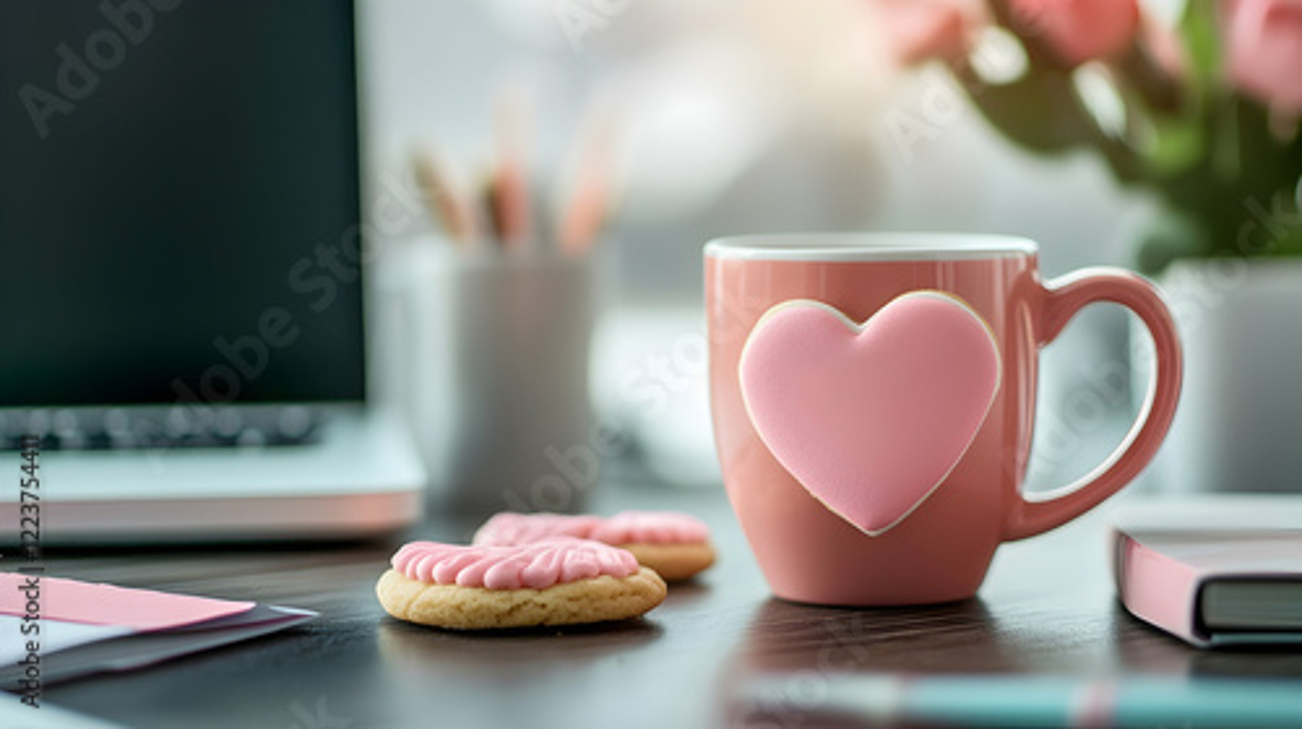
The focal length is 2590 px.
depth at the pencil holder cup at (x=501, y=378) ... 909 millimetres
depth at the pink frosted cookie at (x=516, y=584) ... 664 millimetres
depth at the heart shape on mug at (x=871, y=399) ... 666 millimetres
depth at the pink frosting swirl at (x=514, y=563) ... 665 millimetres
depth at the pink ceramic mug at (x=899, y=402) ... 665 millimetres
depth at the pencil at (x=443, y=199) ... 916 millimetres
